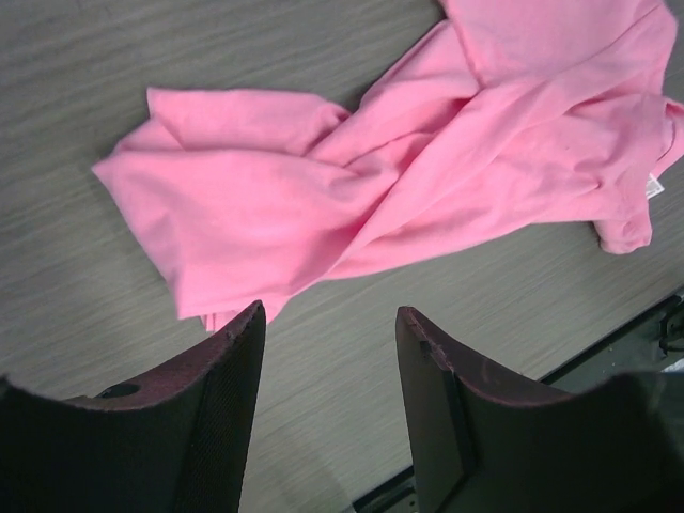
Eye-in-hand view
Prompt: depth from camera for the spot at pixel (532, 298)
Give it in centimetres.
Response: 46.5 centimetres

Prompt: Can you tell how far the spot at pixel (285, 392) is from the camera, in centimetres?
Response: 37.8 centimetres

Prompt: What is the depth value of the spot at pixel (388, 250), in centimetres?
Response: 35.3 centimetres

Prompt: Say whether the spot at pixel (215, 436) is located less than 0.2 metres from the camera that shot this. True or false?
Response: True

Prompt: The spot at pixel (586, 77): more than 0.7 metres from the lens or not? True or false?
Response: False

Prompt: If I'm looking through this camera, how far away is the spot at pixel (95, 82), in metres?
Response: 0.261 metres

